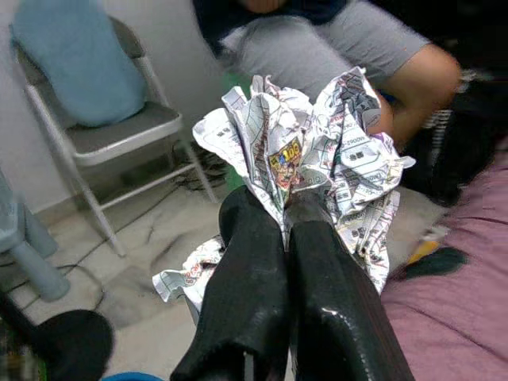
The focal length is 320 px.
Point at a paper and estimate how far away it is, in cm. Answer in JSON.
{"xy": [288, 146], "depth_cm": 9.4}
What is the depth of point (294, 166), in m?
0.10
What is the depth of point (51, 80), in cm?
100.7
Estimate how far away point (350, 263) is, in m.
0.06
